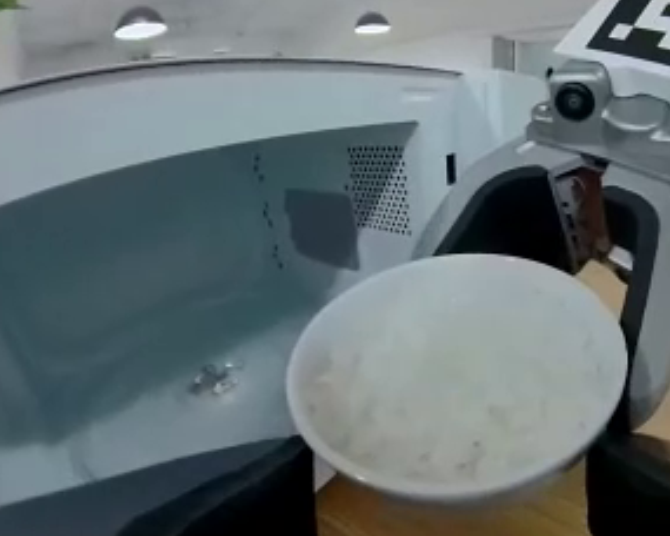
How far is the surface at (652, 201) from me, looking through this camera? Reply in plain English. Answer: The estimated depth of the surface at (652, 201) from the camera is 9.1 cm.
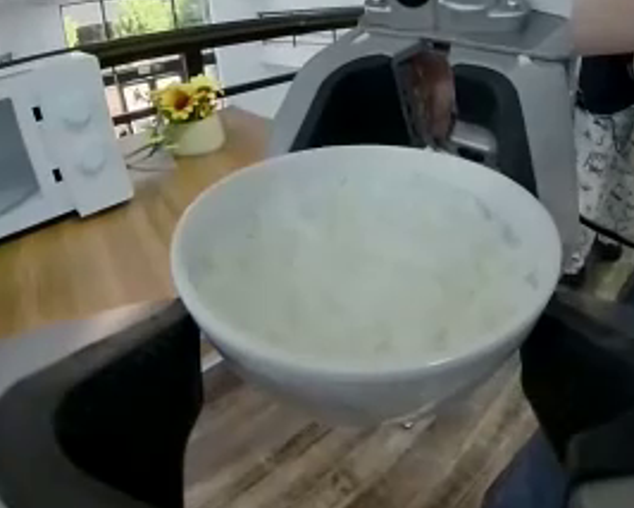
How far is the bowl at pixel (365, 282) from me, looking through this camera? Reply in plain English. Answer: The estimated depth of the bowl at pixel (365, 282) from the camera is 11.6 cm.
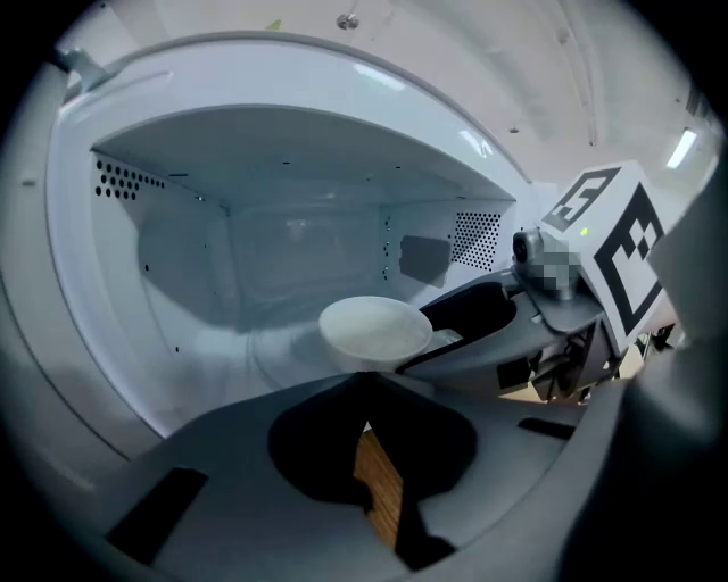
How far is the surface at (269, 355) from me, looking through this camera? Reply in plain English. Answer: The estimated depth of the surface at (269, 355) from the camera is 17.7 cm.
